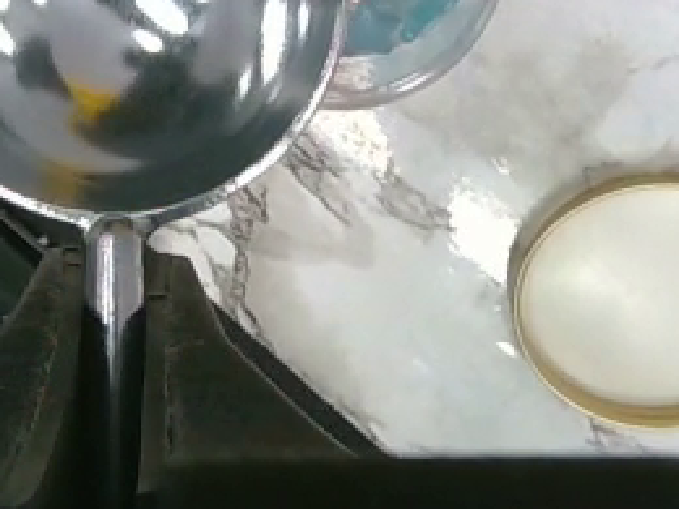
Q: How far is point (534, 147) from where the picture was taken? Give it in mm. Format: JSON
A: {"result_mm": 335}
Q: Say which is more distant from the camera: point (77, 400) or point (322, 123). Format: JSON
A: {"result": "point (322, 123)"}
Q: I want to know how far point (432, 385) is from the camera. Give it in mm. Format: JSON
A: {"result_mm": 372}
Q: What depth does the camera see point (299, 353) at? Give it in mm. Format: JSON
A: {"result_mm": 371}
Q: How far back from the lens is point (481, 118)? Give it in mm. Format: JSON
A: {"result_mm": 332}
